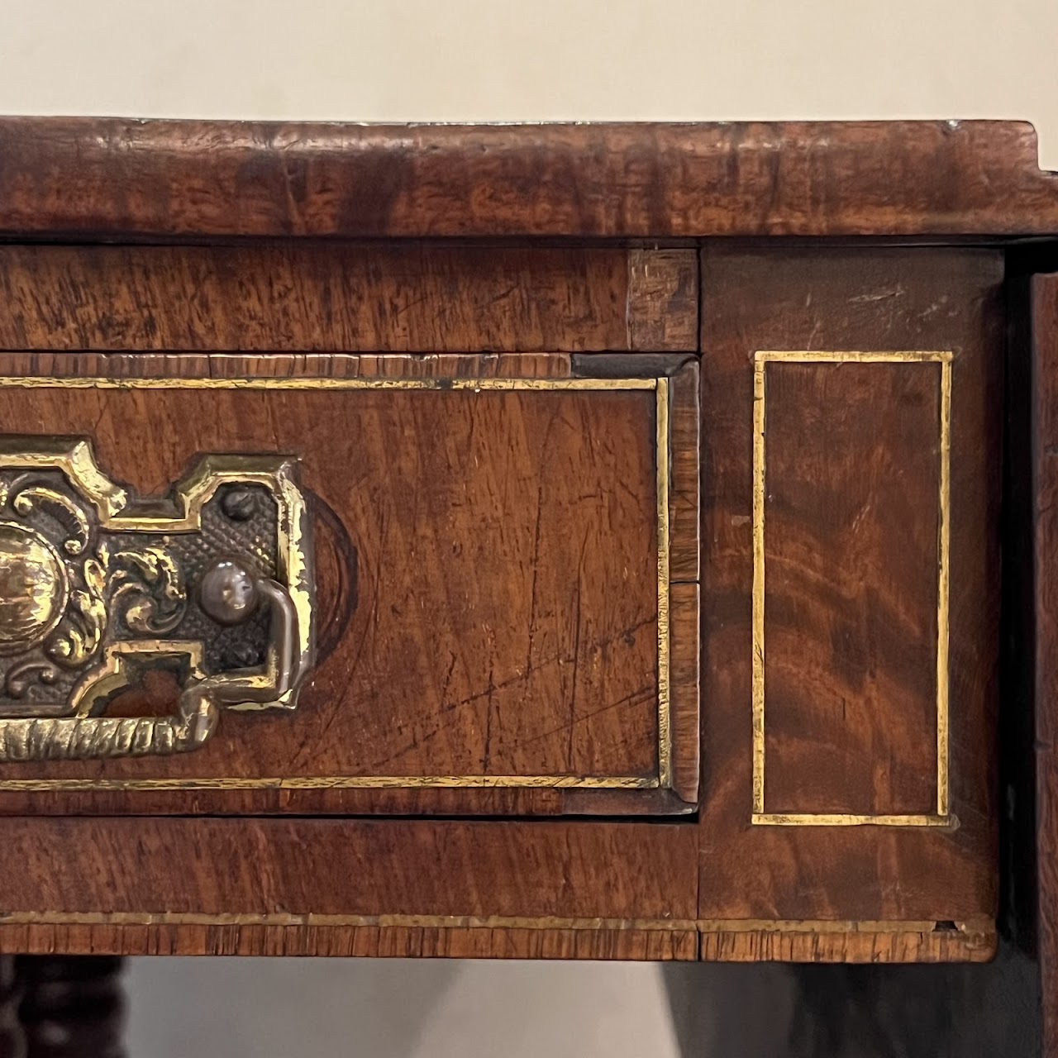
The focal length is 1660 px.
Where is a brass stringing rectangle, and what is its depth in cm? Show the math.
Location: (759, 596)
Opposite edges: (847, 355), (847, 824)
Span in the image = 824 - 355 = 469 px
Real span ≈ 7.8 cm
Distance from the camera = focal length * real span / span in the image = 1660 * 7.8 / 469 = 27.6 cm
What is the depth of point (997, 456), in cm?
27.4
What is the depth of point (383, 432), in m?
0.27
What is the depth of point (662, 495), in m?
0.27
